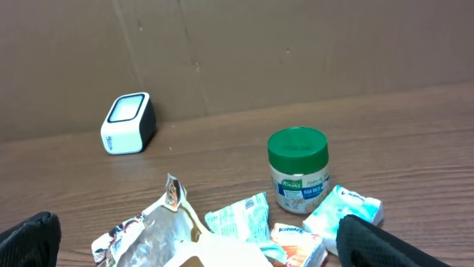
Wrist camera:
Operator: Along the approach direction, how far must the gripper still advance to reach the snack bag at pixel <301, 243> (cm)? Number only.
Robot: 12.2
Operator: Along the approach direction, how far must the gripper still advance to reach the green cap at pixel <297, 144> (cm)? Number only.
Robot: 20.7
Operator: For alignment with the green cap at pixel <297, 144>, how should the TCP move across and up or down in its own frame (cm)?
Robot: 10.4 to the right; 8.0 down
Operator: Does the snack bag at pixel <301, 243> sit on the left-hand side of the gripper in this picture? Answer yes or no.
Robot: No
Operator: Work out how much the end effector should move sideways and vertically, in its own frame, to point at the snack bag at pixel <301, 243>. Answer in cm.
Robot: 9.2 to the right; 14.0 down
